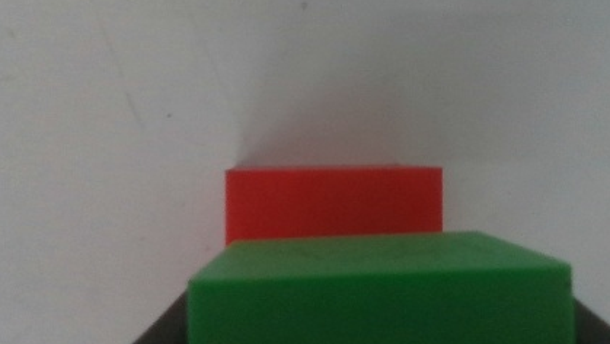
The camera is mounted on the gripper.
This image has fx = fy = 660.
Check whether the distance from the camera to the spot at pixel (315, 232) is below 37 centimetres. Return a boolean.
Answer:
true
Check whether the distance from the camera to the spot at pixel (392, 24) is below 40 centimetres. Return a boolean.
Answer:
true
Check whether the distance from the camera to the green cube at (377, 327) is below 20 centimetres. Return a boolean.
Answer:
true
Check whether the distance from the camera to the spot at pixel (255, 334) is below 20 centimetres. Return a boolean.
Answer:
true
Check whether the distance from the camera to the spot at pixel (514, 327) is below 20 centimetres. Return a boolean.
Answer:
true
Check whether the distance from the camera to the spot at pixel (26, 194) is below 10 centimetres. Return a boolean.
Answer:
false
